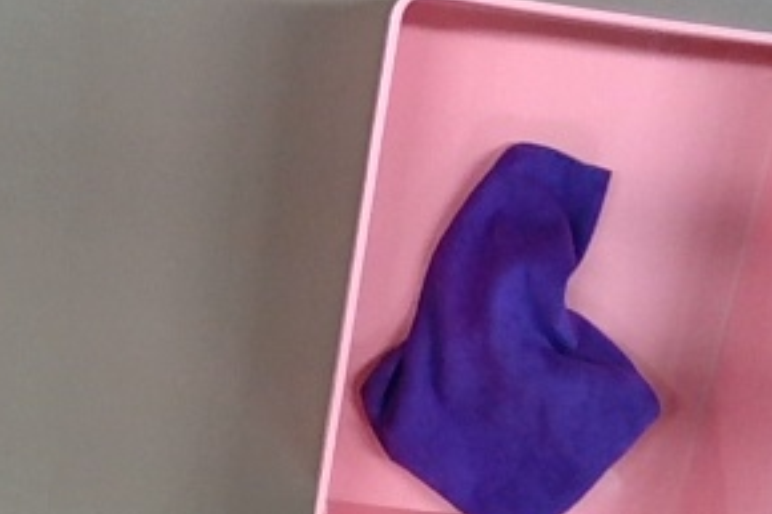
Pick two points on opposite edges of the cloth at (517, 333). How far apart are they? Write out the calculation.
Physical size ≈ 14.8 cm
Edge pixels: (425, 284), (659, 410)
Size in pixels = √((659 − 425)² + (410 − 284)²) = 266 px
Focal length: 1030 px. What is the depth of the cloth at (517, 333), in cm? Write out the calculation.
Distance = focal length × physical size / size in pixels = 1030 × 14.8 / 266 = 57.3 cm
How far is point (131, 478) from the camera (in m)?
0.63
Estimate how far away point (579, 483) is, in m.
0.59
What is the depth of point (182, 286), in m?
0.59
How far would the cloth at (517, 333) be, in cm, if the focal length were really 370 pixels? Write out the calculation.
Distance = focal length × physical size / size in pixels = 370 × 14.8 / 266 = 20.6 cm
